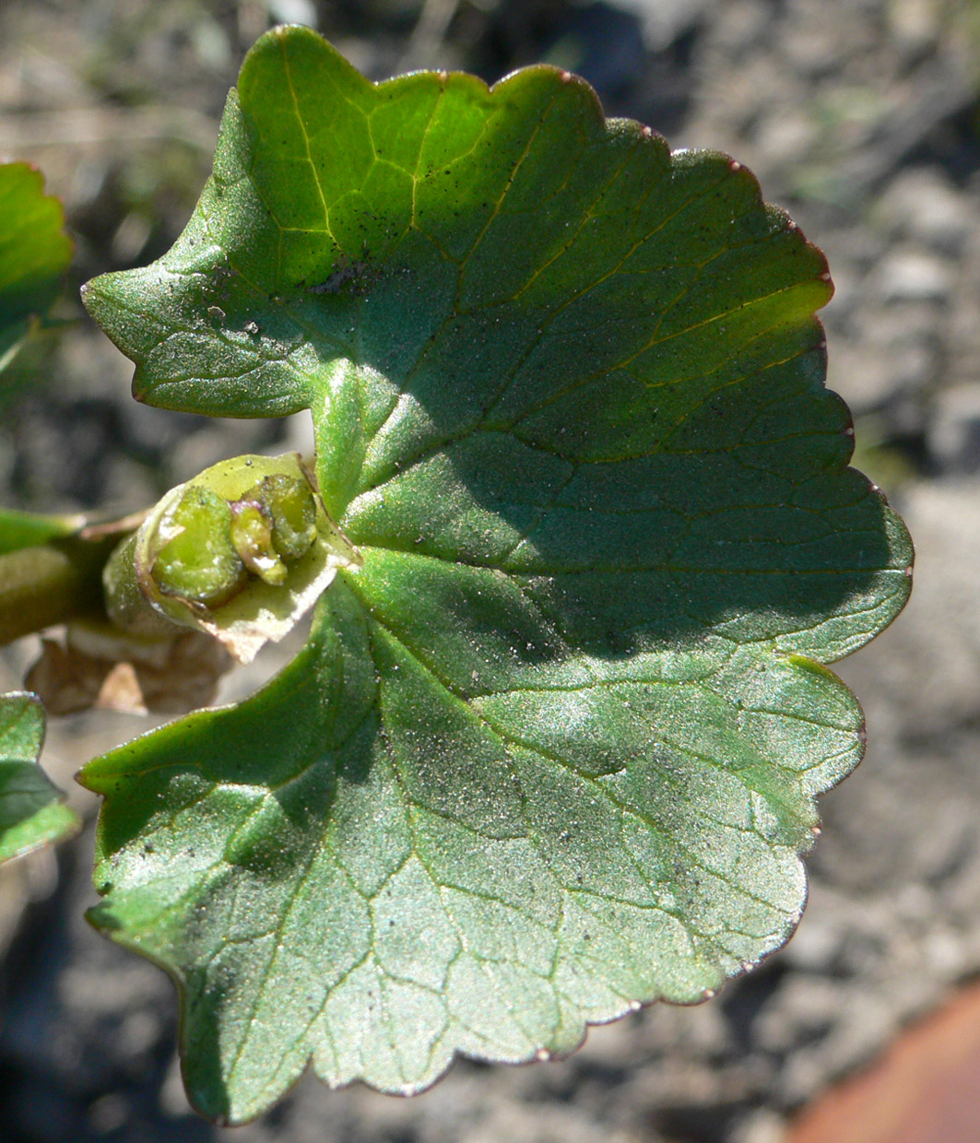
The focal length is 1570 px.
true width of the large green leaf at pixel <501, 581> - 2.8 cm.
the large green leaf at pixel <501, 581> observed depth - 5.9 cm.
